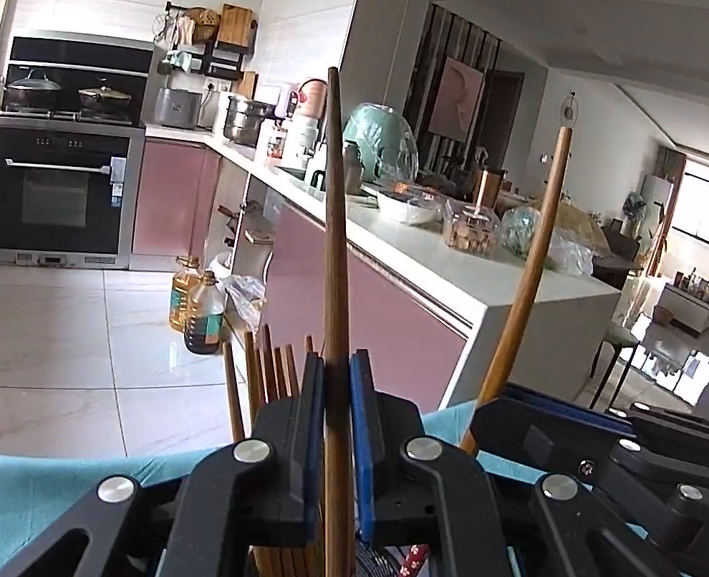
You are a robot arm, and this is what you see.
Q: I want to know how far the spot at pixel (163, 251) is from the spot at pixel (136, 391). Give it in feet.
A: 3.6ft
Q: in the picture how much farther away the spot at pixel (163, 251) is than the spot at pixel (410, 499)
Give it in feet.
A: 7.3ft
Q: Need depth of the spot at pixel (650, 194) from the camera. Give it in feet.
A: 18.0ft
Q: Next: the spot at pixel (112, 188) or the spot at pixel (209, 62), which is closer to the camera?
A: the spot at pixel (112, 188)
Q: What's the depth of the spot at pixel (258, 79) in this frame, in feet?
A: 7.9ft
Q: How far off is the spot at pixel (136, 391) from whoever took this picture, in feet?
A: 4.6ft
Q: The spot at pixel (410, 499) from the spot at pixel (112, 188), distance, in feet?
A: 7.7ft
